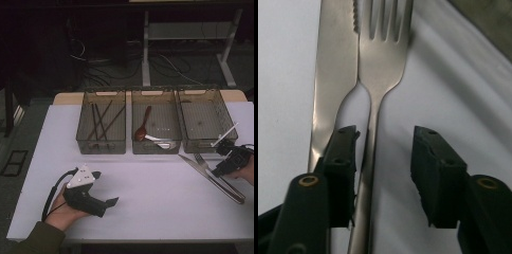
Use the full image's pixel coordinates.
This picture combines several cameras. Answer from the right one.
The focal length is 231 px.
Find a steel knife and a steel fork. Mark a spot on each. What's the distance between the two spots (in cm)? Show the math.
Steel knife: pixel (333, 63), depth ≈ 11.3 cm
Steel fork: pixel (386, 48), depth ≈ 11.0 cm
Difference across the image ≈ 2.7 cm
Depth difference = 11.3 - 11.0 = 0.3 cm
Total distance = sqrt(difference across the image^2 + depth difference^2) = sqrt(2.7^2 + 0.3^2) = 2.7 cm
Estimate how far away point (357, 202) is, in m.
0.11
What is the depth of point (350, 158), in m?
0.07
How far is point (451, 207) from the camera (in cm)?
7.1
